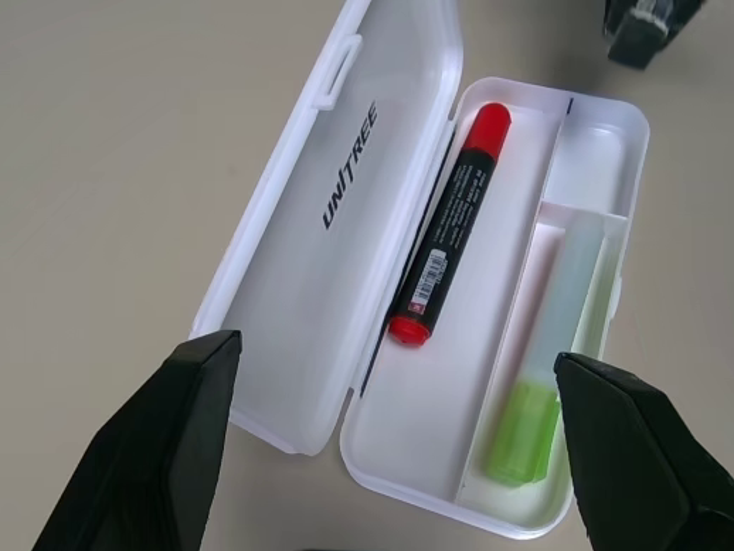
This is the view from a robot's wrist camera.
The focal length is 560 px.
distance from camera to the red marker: 9 inches.
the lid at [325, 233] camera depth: 7 inches.
